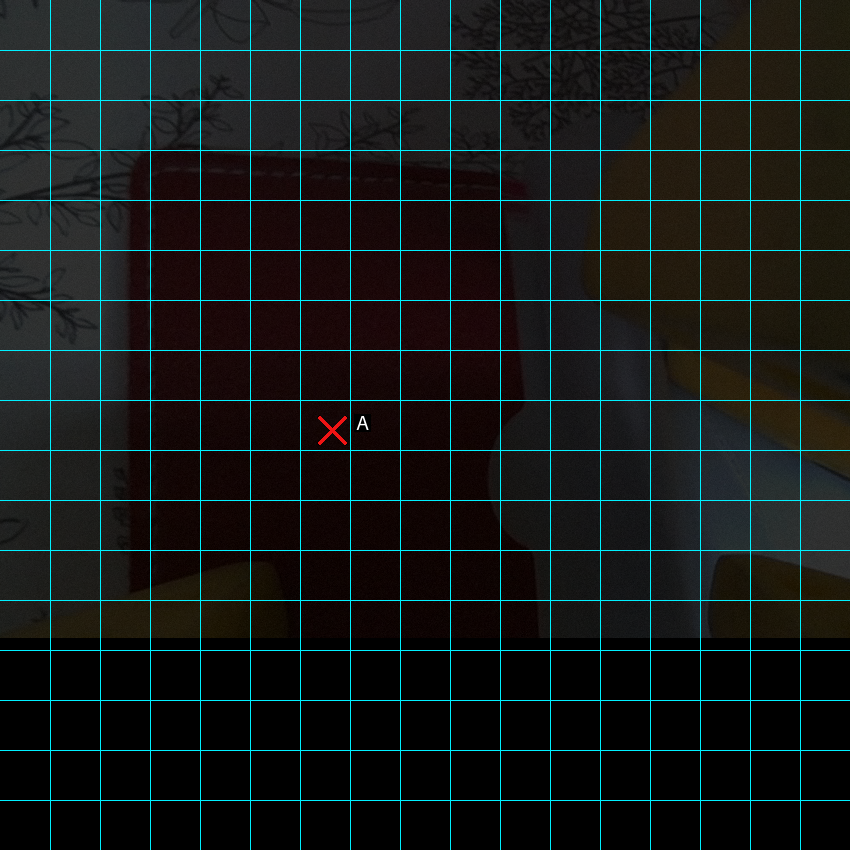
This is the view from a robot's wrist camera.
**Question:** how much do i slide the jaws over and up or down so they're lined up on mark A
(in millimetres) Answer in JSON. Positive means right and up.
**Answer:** {"right_mm": -25, "up_mm": 16}

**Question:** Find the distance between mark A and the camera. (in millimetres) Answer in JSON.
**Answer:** {"result_mm": 102}

